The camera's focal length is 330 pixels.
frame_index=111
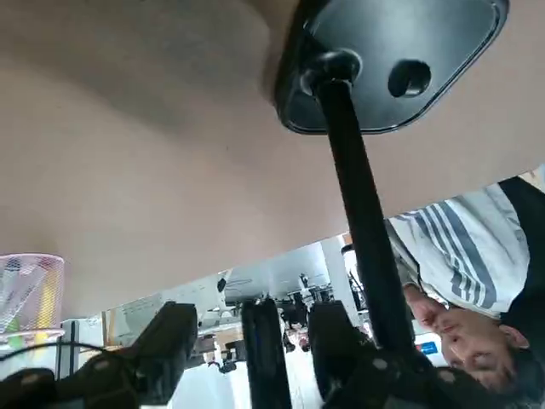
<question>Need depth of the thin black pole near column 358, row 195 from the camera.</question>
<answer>0.175 m</answer>
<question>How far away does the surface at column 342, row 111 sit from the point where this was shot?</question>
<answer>0.191 m</answer>
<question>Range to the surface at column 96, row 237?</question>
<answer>0.402 m</answer>
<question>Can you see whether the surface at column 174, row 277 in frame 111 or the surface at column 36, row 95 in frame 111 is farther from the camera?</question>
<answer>the surface at column 174, row 277 in frame 111</answer>
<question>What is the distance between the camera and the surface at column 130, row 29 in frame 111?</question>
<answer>0.167 m</answer>
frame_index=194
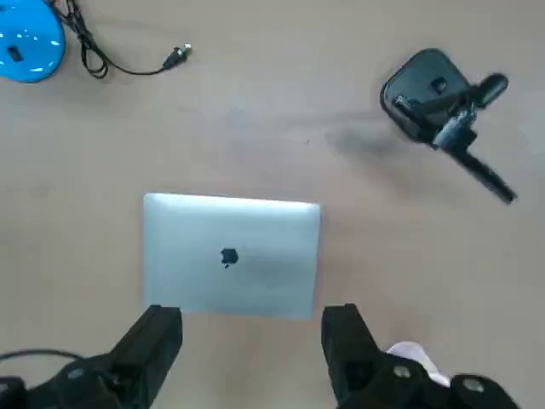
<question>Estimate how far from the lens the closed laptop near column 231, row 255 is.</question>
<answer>0.577 m</answer>
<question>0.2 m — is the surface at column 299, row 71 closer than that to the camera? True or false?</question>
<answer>false</answer>
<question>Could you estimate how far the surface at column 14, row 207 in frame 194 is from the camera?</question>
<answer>0.575 m</answer>
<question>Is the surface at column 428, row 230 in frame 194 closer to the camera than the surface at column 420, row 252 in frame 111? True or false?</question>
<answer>true</answer>
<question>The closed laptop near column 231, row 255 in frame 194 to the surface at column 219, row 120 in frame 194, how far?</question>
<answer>0.231 m</answer>
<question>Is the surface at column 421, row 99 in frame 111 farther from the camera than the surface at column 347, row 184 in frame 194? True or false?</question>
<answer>false</answer>
